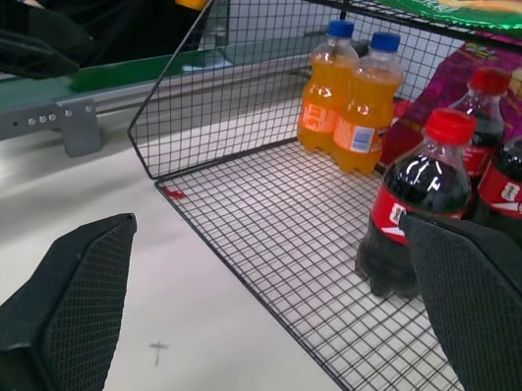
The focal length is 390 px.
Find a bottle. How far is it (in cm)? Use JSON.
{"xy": [427, 180], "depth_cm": 26.6}
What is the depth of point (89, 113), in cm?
45.6
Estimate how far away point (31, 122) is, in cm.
41.9
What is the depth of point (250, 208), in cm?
41.3
